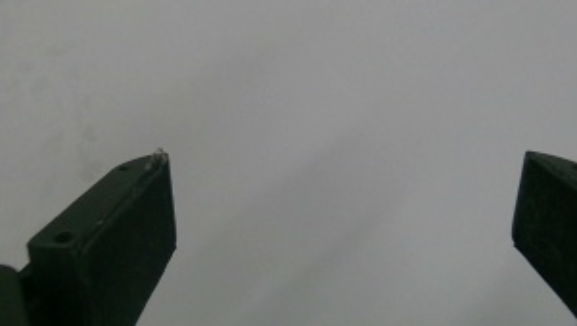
point-to-point distance the surface at [248, 277]–the surface at [265, 202] (centimetres)	4
the surface at [265, 202] distance from lens (centimetres)	20
the surface at [248, 277] camera range (centimetres)	19
distance between the surface at [524, 263] and the surface at [516, 173] (centimetres)	4
farther target (the surface at [554, 81], the surface at [524, 263])	surface at [554, 81]
